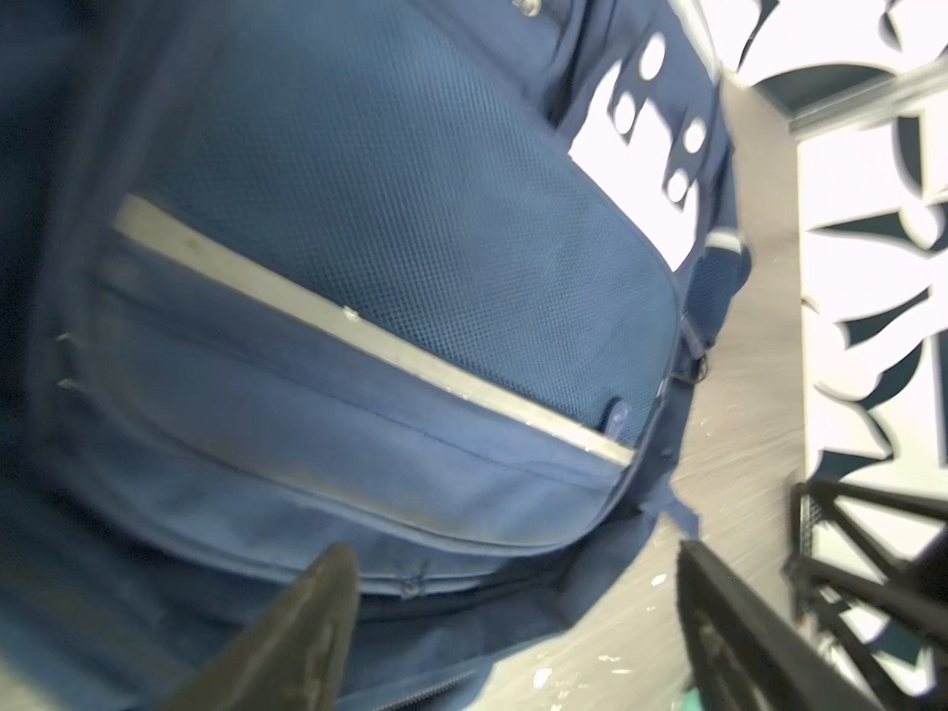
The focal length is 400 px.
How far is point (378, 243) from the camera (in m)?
0.129
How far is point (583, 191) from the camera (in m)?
0.178
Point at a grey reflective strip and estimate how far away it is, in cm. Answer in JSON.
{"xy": [144, 223], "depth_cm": 10.0}
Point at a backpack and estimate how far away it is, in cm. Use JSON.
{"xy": [397, 262], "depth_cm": 13.3}
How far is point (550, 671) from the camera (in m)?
0.271
